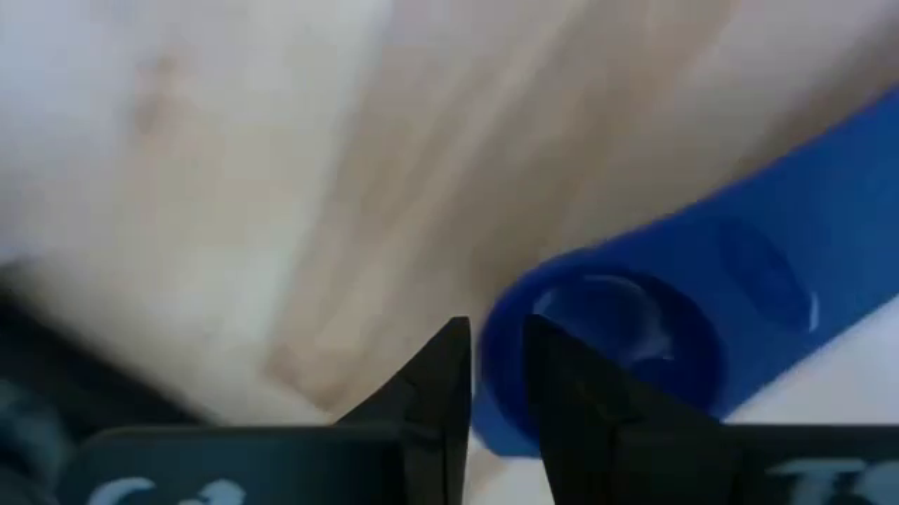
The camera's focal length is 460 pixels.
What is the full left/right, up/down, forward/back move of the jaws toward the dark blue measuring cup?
right 6.5 centimeters, up 3.1 centimeters, back 0.3 centimeters
